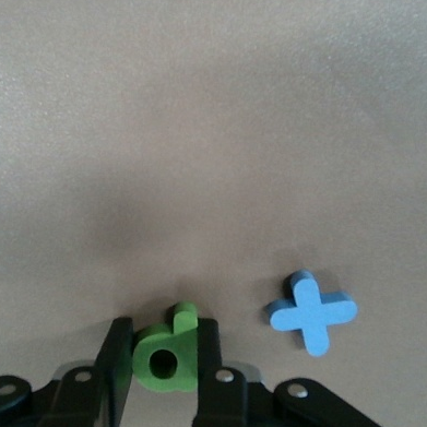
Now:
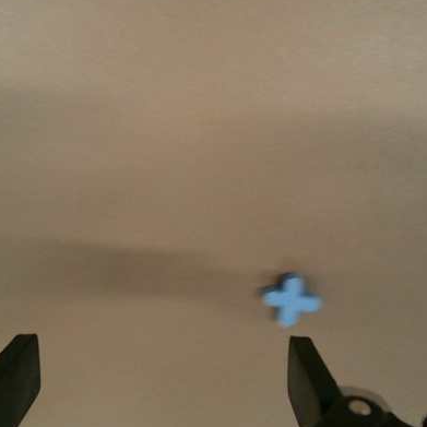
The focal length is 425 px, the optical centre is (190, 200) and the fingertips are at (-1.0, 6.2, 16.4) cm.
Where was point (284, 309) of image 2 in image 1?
[309, 328]
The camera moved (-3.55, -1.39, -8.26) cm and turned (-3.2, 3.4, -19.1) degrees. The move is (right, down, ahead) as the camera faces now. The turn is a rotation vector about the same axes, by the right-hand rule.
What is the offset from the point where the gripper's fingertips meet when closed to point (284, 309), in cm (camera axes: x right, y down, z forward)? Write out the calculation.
In image 1: (309, 328)
Lens distortion: small
Without the rotation = (309, 328) rotated by (3.2, -3.4, 19.1) degrees = (238, 328)
Parallax in x = 238 − 284 = -46 px
Pixels from centre = 238 − 190 = 48 px
Depth = (focal length × move right − pixels from centre × move ahead) / parallax = (425 × (-3.55) − 48 × (-8.26)) / (-46) = (-1508.75 − (-396.48)) / (-46) = -1112.27 / (-46) = 24.2 cm
Right of the camera = (x − centre x) × depth / focal length = (284 − 190) × 24.2 / 425 = 5.4 cm
Down from the camera = (y − centre y) × depth / focal length = (309 − 200) × 24.2 / 425 = 6.2 cm
From the fingertips = (right, down, depth) − fingertips = (5.4, 6.2, 24.2) − (-1.0, 6.2, 16.4) = (6.4, 0.0, 7.8) cm
Would closing now pinch that exact spot? no
